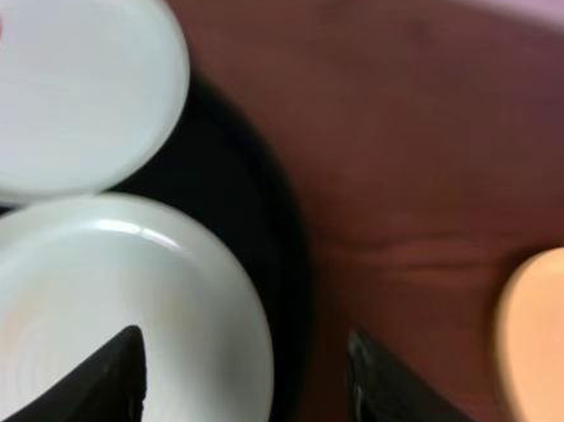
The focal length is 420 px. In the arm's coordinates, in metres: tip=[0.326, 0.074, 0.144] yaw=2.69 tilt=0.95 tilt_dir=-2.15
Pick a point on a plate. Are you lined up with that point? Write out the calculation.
Plate: at (91, 264)
Where the gripper would land if lowered straight down: (190, 408)
Gap right in the image ≈ -0.061 m
Gap up in the image ≈ 0.074 m
Image right, in the arm's axes = (cos(yaw), sin(yaw)) = (cos(2.69), sin(2.69)) = (-0.900, 0.436)
Image up, in the arm's axes = (-sin(yaw), cos(yaw)) = (-0.436, -0.900)
Move = gap right * image right + gap up * image up = -0.061 * (-0.900, 0.436) + 0.074 * (-0.436, -0.900) = (0.023, -0.093) m
Goal = tip + move = (0.326, 0.074) + (0.023, -0.093) = (0.349, -0.019) m
Distance to move = sqrt(0.023^2 + (-0.093)^2) = 0.096 m
Lined up (within 0.02 m)? 0.096 >= 0.02, so no
